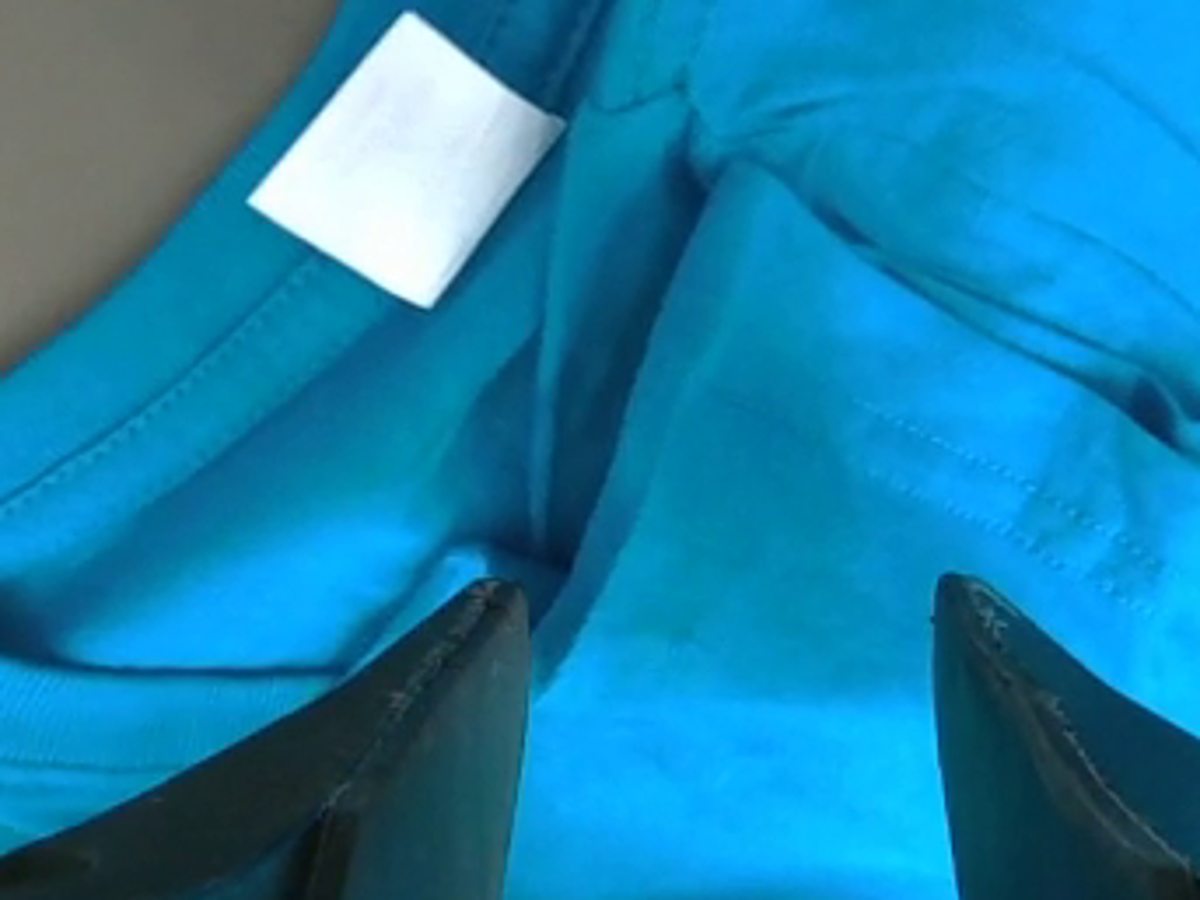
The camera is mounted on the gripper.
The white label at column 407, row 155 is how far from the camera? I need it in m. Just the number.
0.138

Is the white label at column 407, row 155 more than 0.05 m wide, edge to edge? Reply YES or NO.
NO

